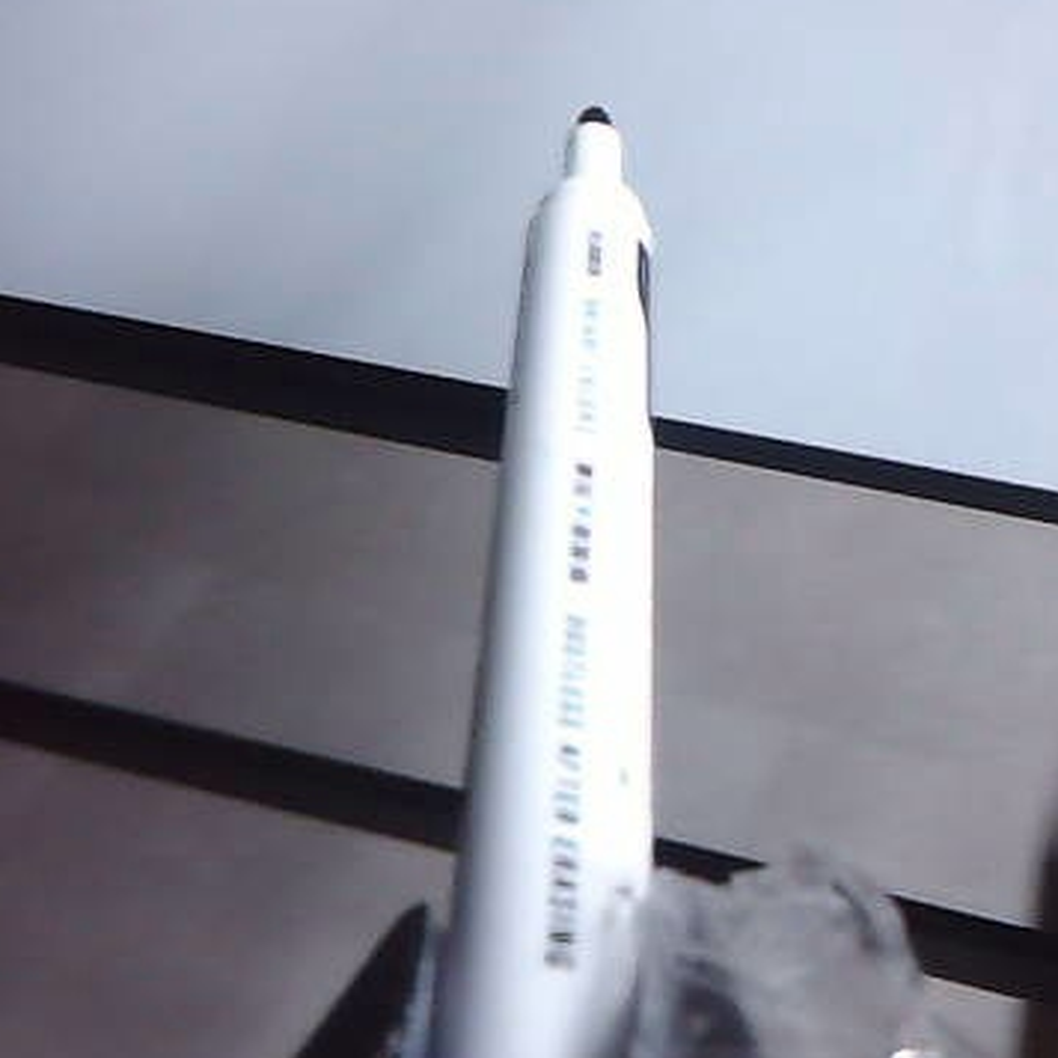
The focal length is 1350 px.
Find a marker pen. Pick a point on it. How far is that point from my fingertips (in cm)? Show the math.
Where the fingertips would meet: at (553, 932), depth ~ 9.6 cm
Marker pen: at (560, 589), depth ~ 11.1 cm
Ahead = object depth - fingertip depth = 11.1 - 9.6 = 1.5 cm
Right of the fingertips ~ -0.1 cm
Down from the fingertips ~ -2.2 cm
Distance = sqrt(ahead**2 + right**2 + down**2) = sqrt(1.5**2 + (-0.1)**2 + (-2.2)**2) = 2.7 cm
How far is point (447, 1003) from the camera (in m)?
0.09
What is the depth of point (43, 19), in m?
0.48
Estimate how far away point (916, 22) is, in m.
0.40
